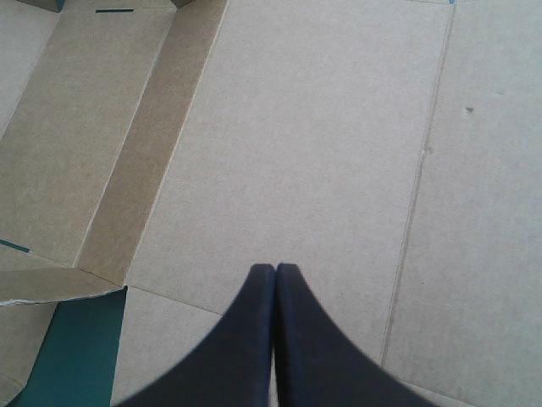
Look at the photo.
In camera coordinates, the spot at (301, 131) has a depth of 34.1cm.
A straight line from the spot at (136, 55) to the spot at (45, 43) would be 14.2cm long.
In the depth comparison of the spot at (257, 14) and the spot at (45, 43), the closer one is the spot at (257, 14).
From the camera's viewpoint, the closer of the spot at (280, 149) and the spot at (280, 279) is the spot at (280, 279).
Measured from the camera, the spot at (136, 55) is 43.6cm away.
